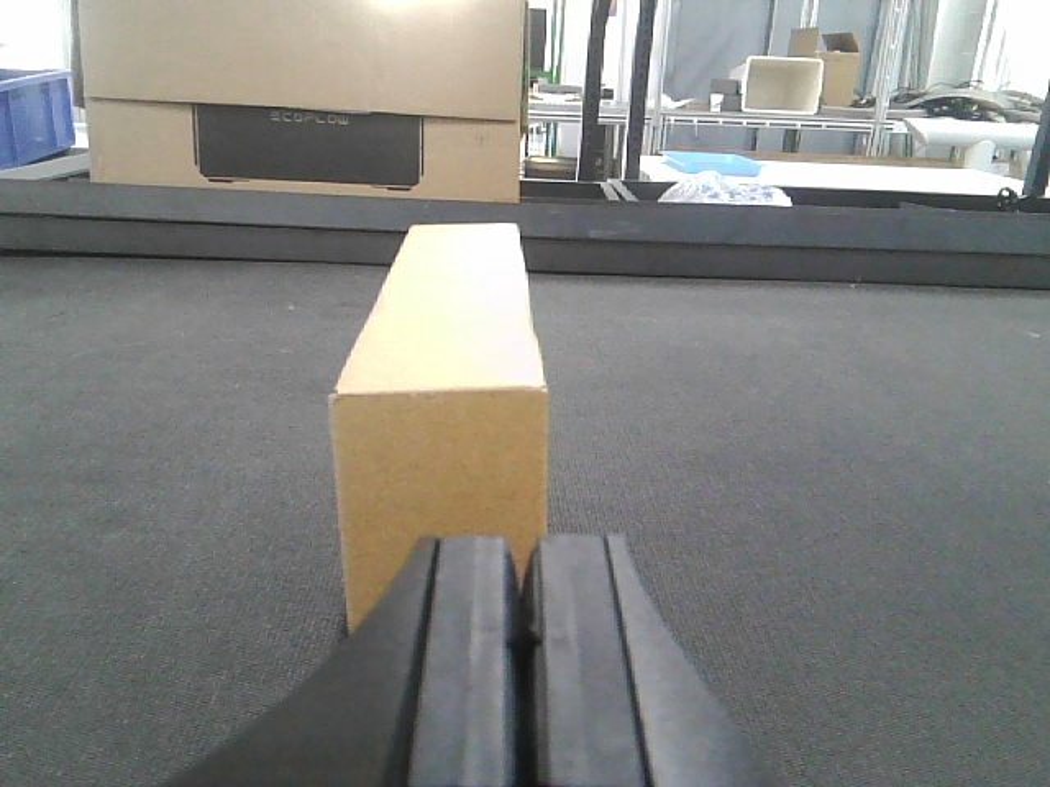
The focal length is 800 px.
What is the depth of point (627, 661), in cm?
8.8
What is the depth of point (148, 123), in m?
0.864
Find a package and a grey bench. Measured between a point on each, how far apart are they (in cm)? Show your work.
Package: at (445, 412), depth ≈ 20.4 cm
Grey bench: at (821, 476), depth ≈ 48.7 cm
Gap across the image ≈ 21.0 cm
Depth gap = 48.7 - 20.4 = 28.3 cm
Distance = √(gap across the image² + depth gap²) = √(21.0² + 28.3²) = 35.2 cm
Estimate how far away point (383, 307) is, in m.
0.271
